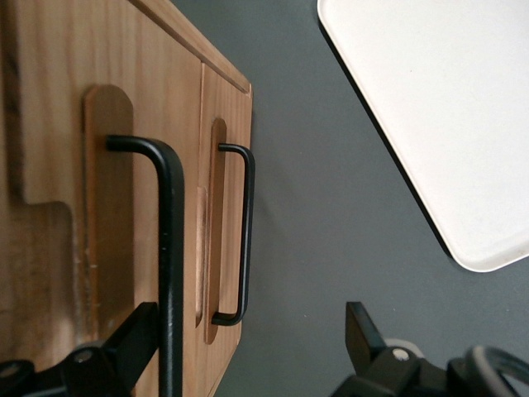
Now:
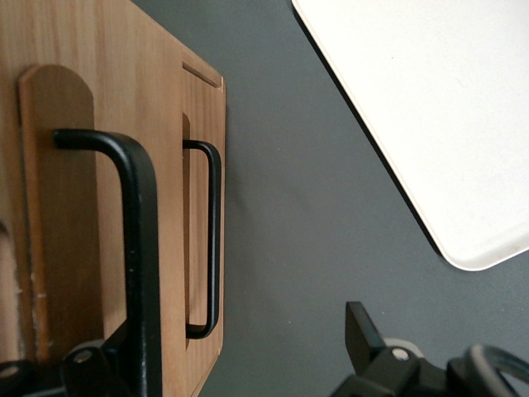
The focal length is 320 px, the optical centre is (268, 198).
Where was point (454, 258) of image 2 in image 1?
[463, 260]
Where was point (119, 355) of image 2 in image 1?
on the gripper
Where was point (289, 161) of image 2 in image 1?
[310, 164]
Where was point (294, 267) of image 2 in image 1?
[311, 264]
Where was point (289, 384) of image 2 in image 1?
[302, 375]
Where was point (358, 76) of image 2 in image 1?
[378, 87]
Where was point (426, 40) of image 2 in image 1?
[443, 56]
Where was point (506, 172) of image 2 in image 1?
[514, 180]
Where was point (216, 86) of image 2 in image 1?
[245, 92]
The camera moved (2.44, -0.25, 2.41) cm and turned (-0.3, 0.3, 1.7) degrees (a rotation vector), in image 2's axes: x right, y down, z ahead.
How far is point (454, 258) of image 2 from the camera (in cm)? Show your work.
Match in image 1: (463, 260)
Lens distortion: small
Without the rotation = (463, 260) rotated by (0.3, -0.3, -1.7) degrees = (462, 252)
Shift in x = 462 - 454 = 8 px, too small to triangulate
Depth: about 35.5 cm
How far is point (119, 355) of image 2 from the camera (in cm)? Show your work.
Match in image 1: it moves with the camera, so can't triangulate
Depth: about 10.7 cm
